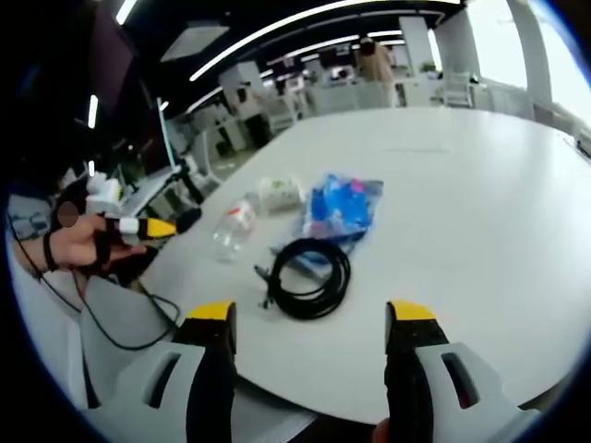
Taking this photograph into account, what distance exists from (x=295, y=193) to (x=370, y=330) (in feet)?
0.903

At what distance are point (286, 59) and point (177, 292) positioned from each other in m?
3.977

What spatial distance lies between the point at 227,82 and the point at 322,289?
471.6cm

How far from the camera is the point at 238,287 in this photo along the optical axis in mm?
284

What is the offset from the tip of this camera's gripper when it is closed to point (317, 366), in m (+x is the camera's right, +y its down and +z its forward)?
(0.002, 0.106, 0.037)

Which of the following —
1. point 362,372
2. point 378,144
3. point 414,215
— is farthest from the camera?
point 378,144

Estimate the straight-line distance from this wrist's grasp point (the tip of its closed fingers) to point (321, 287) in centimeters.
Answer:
10.3

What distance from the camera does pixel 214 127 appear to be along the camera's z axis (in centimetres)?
389.7

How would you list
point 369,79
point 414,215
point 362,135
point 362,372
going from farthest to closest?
point 369,79
point 362,135
point 414,215
point 362,372

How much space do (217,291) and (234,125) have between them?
4212 mm

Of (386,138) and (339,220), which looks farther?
(386,138)

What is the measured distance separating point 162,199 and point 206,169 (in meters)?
0.816

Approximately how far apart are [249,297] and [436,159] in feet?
1.633

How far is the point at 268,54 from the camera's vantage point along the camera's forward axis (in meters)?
2.948

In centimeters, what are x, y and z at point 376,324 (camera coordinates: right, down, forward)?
(7.9, 12.1, 18.4)

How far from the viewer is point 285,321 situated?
0.220 metres

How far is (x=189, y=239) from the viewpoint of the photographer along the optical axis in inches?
17.39

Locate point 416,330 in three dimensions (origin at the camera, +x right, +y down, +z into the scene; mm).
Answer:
(50, 51, 66)

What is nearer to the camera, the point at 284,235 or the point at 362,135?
the point at 284,235

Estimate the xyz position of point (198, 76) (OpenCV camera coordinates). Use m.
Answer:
(-2.621, -3.443, 3.322)

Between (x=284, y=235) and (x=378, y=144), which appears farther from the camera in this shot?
(x=378, y=144)

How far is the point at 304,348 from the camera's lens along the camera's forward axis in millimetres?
186

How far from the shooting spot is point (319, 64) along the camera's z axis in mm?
2771

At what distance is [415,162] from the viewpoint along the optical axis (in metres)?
0.401

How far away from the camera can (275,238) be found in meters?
0.349

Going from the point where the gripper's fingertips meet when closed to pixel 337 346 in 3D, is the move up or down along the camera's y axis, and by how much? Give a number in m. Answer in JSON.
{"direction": "down", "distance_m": 0.087}

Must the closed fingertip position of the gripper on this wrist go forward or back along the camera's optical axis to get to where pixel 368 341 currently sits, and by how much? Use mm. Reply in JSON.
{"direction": "forward", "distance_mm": 44}
